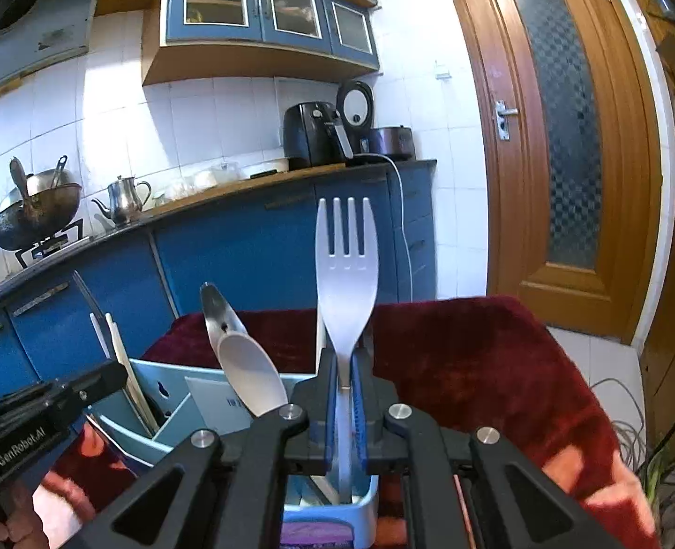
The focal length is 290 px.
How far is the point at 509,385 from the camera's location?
0.226m

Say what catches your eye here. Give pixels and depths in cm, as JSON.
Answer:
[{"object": "white spoon", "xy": [251, 370], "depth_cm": 14.1}, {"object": "holder", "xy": [167, 403], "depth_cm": 17.5}, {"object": "white fork", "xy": [348, 281], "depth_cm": 12.6}]

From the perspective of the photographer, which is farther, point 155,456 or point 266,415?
point 155,456

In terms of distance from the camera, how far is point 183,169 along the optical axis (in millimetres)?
950

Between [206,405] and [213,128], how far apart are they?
116.2cm

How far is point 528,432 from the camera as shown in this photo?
172 mm

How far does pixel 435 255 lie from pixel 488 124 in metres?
0.737

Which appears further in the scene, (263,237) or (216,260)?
(263,237)

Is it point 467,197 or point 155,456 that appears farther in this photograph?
point 467,197

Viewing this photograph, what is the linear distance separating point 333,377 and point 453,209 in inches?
54.70

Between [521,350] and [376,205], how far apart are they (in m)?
0.834

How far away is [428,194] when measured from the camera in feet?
4.310

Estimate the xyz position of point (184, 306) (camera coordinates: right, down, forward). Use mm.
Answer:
(-341, 69, 573)

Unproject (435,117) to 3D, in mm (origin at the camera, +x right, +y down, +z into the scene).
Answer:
(468, -758, 1178)

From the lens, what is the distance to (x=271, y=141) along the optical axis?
121.1 cm

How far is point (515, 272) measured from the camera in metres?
1.169

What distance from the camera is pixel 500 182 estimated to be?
1.078 m

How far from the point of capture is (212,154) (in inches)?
40.21
